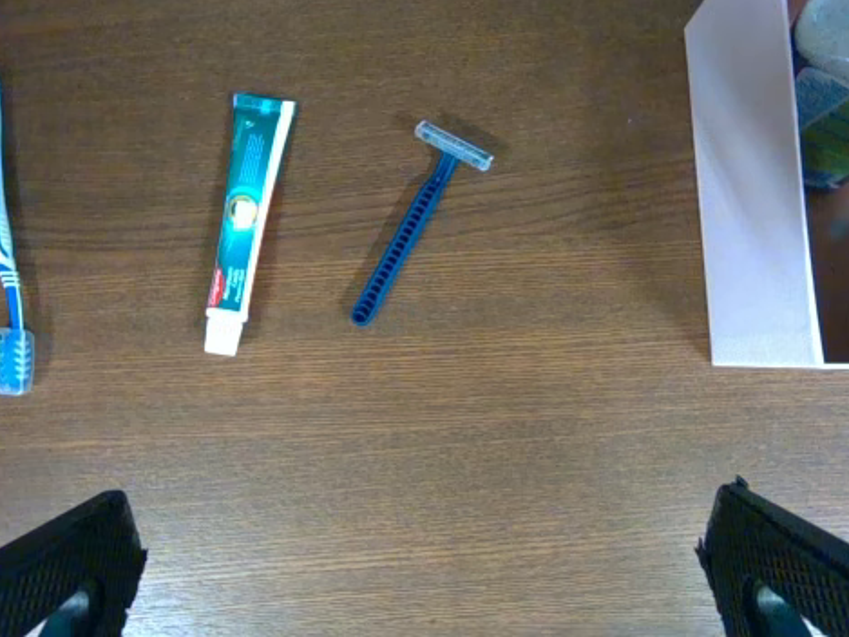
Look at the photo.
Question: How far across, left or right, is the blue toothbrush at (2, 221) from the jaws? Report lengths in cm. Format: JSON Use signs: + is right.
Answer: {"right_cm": -23.7}

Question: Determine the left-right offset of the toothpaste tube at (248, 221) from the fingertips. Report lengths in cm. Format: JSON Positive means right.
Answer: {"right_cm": -9.3}

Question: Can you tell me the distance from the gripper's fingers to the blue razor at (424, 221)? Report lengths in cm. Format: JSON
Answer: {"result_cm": 23.8}

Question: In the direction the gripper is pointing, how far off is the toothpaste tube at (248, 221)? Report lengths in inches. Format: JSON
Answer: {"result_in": 9.0}

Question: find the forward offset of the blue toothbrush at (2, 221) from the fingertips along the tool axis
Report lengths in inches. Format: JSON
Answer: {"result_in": 9.6}

